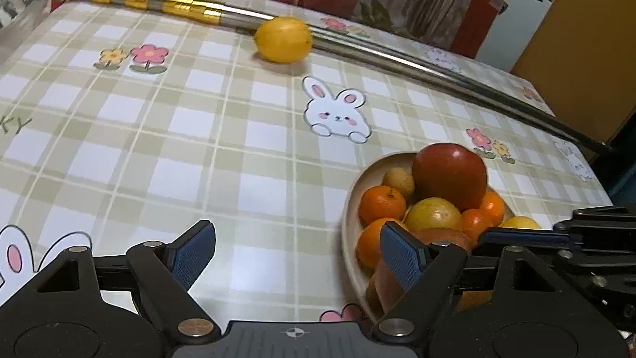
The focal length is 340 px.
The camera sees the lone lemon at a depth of 350 mm.
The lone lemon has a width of 64 mm.
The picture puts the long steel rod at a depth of 442 mm.
